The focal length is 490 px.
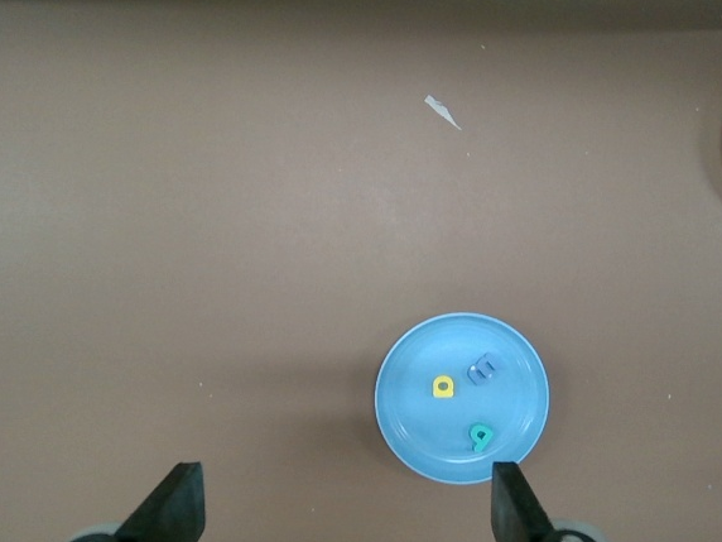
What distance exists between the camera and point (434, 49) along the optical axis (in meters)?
0.574

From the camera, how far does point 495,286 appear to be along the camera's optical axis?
0.569 meters

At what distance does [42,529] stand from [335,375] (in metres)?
0.404

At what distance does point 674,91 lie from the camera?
1.836ft

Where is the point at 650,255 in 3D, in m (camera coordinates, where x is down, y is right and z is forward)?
(-0.018, 0.341, 0.560)

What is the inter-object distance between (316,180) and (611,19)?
39.2 cm

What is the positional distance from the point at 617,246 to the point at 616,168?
0.092 meters

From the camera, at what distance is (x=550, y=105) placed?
567 millimetres

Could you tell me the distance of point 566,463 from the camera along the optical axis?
1.844 ft

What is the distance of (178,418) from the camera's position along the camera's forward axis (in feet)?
1.928

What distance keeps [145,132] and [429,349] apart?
421 millimetres

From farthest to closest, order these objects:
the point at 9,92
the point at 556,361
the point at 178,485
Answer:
the point at 9,92 > the point at 556,361 > the point at 178,485

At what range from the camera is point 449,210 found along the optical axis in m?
0.572

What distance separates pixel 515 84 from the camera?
1.868ft

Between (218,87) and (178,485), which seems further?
(218,87)

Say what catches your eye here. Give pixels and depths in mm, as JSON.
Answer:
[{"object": "blue plate", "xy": [409, 422], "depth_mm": 564}]

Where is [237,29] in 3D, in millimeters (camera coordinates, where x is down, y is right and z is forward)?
(-282, -143, 585)
